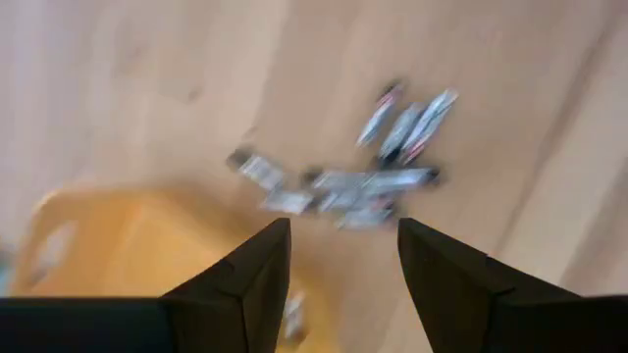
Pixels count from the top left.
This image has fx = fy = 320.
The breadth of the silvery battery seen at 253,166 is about 1.8 cm.
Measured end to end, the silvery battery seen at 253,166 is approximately 4.0 cm.
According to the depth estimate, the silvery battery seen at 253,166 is 22.4 cm from the camera.
